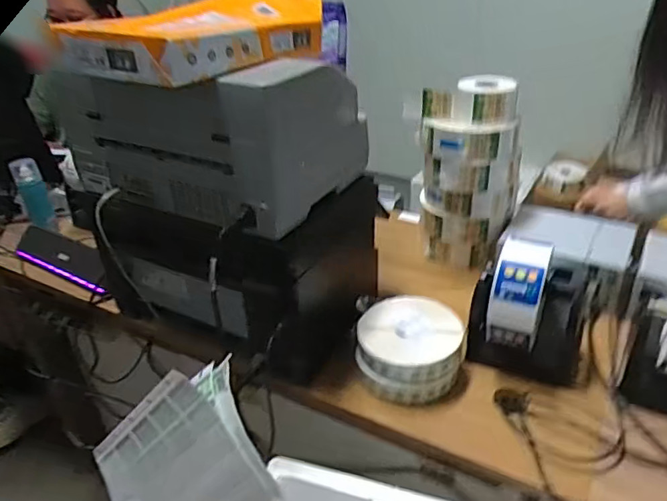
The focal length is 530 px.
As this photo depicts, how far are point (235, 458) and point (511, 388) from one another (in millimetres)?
540

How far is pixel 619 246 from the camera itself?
89.7 centimetres

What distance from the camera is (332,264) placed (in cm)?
78.3

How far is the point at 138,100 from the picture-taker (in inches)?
27.10

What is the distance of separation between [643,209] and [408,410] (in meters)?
0.668

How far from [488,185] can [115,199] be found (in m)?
0.624

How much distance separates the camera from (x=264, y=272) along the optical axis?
27.72 inches

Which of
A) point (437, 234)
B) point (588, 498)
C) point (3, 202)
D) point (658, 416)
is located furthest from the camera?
point (3, 202)

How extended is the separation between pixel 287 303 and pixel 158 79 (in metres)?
0.321

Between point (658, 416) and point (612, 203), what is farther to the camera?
point (612, 203)

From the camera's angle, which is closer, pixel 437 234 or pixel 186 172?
pixel 186 172

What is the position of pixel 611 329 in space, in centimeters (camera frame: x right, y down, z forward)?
(43.7, 12.5, 80.8)

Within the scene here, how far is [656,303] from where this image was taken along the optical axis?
687 mm

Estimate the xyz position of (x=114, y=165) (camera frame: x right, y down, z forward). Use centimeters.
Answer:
(-33.1, -12.8, 81.3)

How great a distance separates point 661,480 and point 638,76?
2.520 feet

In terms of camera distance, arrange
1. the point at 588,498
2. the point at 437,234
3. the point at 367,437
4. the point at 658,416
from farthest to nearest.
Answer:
the point at 437,234, the point at 367,437, the point at 658,416, the point at 588,498

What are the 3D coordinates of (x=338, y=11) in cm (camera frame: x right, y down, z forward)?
(2.6, -121.6, 267.7)

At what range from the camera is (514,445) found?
2.322ft

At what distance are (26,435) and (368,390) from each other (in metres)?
1.219

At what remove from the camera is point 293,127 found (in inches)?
26.24

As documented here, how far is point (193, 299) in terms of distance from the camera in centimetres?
89.6

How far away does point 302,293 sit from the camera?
725 millimetres

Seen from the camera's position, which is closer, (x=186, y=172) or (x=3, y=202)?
(x=186, y=172)
